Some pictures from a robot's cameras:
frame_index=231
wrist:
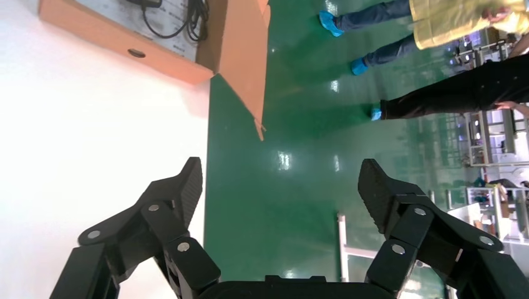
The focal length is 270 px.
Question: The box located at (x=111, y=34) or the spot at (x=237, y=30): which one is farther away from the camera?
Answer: the spot at (x=237, y=30)

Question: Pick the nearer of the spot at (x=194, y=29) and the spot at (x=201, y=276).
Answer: the spot at (x=201, y=276)

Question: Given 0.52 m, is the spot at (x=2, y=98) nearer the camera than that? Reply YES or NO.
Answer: YES

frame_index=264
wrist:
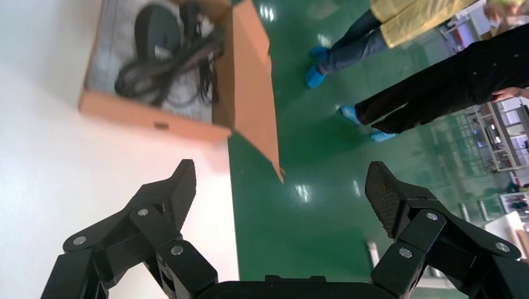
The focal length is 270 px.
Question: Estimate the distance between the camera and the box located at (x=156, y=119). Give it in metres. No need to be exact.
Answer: about 0.32 m

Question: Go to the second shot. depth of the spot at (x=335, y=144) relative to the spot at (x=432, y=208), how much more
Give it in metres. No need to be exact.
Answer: about 1.61 m

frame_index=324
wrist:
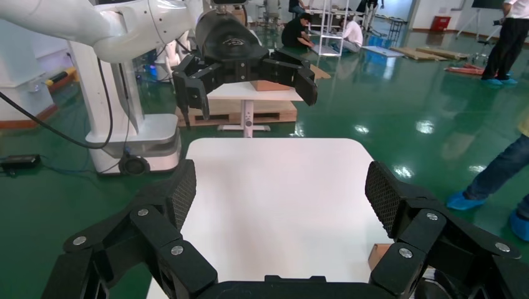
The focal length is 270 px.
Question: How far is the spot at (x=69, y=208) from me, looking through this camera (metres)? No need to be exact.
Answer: about 1.69 m

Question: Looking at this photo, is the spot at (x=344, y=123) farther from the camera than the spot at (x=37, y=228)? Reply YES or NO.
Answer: YES

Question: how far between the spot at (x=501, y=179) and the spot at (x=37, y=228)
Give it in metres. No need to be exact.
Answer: about 2.57 m

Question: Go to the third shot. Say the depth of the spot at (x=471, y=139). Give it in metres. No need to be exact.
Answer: about 2.39 m

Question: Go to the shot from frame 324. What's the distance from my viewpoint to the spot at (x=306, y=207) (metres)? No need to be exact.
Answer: about 0.67 m

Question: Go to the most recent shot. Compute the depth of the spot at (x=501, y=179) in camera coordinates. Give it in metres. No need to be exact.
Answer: about 1.41 m

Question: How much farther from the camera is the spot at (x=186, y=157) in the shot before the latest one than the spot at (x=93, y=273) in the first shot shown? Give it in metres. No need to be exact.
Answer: 0.30 m

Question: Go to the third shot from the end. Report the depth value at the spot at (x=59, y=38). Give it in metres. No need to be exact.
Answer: about 0.27 m

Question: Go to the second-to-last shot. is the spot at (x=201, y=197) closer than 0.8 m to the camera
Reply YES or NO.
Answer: YES

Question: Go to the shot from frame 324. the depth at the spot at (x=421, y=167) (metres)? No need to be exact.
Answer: about 2.05 m

